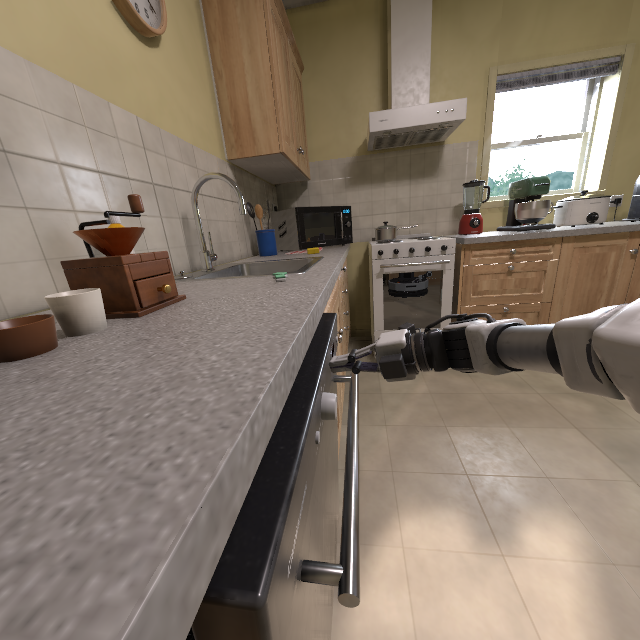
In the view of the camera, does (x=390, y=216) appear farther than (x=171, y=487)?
Yes

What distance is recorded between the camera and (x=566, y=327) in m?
0.224

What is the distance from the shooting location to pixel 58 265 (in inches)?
25.68

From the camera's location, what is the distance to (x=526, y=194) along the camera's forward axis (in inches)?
74.27

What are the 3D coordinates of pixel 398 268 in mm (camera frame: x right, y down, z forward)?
(547, -359, 1917)

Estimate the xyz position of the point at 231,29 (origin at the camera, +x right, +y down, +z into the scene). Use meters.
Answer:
(-0.429, -1.409, 1.335)

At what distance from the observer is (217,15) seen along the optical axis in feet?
4.349

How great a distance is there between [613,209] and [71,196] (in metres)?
3.326

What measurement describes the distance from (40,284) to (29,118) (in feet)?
1.198

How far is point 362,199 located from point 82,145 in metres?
2.010

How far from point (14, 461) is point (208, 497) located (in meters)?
0.131

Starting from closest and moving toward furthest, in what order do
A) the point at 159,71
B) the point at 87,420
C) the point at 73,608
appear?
the point at 73,608
the point at 87,420
the point at 159,71

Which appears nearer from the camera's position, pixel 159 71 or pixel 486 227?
pixel 159 71

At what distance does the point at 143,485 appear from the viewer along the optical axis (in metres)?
0.138

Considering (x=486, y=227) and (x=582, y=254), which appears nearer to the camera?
(x=582, y=254)

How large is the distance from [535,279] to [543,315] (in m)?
0.270

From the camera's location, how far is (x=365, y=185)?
2.336 m

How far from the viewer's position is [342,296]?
1773 millimetres

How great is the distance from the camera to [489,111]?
6.771ft

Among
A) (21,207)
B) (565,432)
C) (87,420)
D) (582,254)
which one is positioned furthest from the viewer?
(582,254)

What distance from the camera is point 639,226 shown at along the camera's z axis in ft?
5.406

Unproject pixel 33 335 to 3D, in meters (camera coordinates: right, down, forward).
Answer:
(-0.342, 0.018, 0.328)

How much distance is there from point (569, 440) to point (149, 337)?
1757mm
